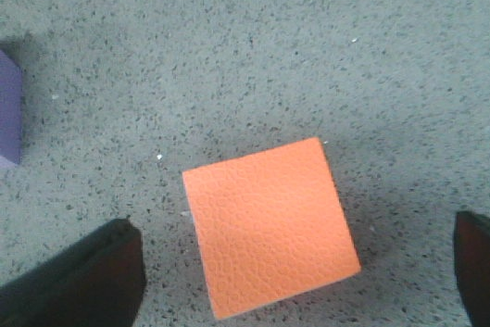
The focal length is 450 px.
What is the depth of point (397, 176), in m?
0.256
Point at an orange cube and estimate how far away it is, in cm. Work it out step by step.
Position in the image: (270, 223)
Edges: (248, 154), (289, 297)
Span in the image = √((289 − 248)² + (297 − 154)²) = 149 px
Physical span ≈ 6.0 cm
Distance = focal length × physical span / span in the image = 450 × 6.0 / 149 = 18.1 cm
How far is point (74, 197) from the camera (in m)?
0.242
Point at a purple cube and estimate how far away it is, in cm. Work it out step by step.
Position in the image: (7, 121)
Edges: (11, 59), (11, 167)
Span in the image = 167 − 59 = 108 px
Physical span ≈ 6.1 cm
Distance = focal length × physical span / span in the image = 450 × 6.1 / 108 = 25.4 cm
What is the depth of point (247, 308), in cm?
17.4
